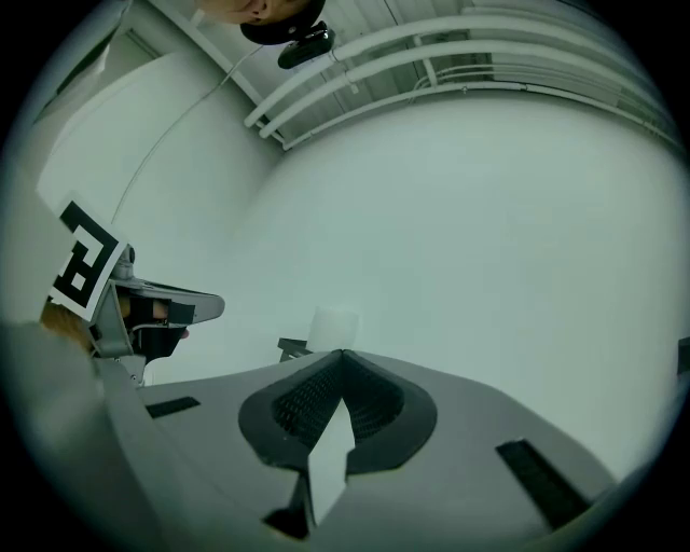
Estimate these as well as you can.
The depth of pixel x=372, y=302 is 36.3 centimeters.
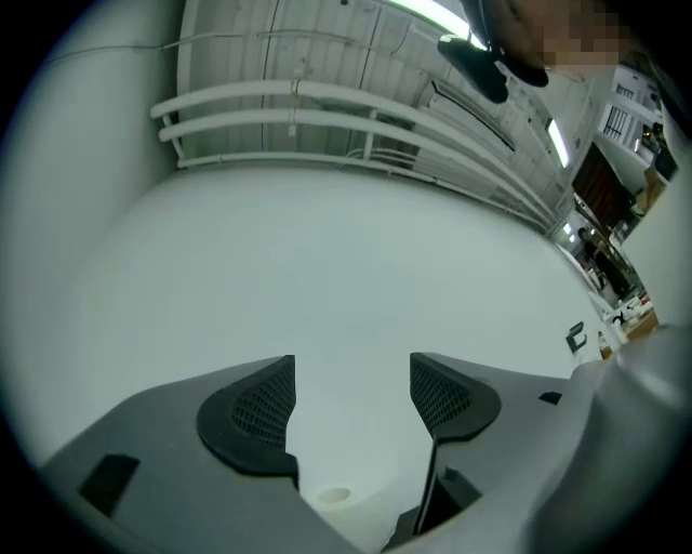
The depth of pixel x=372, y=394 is 23.0 centimeters.
